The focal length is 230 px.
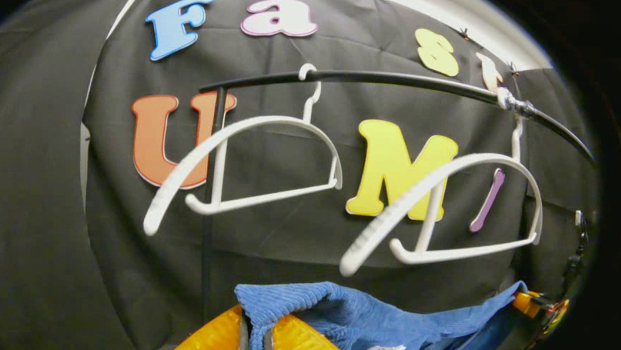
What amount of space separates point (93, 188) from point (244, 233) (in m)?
0.497

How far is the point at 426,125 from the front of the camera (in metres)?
0.623

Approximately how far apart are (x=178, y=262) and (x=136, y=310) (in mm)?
370

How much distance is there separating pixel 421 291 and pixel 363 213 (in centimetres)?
44.8

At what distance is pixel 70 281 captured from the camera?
0.950 feet

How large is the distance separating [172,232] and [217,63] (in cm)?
53.8

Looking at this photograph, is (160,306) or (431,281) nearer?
(160,306)

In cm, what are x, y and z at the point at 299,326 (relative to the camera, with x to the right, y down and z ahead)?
(-0.1, 9.0, 9.7)

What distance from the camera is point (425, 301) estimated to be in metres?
0.670

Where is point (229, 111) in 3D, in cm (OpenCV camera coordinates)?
(-18.9, -18.3, 52.1)

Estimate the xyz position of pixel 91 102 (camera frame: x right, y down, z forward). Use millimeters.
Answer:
(-605, -286, 404)

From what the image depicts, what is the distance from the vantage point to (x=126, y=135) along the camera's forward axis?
0.466 meters

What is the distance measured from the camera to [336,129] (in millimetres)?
573

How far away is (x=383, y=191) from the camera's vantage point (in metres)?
0.605

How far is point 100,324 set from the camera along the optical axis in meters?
0.344

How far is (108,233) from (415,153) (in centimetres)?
96.4

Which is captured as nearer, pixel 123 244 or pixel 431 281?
pixel 123 244

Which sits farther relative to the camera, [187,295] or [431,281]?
[431,281]

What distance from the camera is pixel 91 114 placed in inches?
16.22

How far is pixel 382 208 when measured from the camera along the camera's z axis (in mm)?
602

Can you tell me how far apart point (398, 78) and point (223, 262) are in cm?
60.0
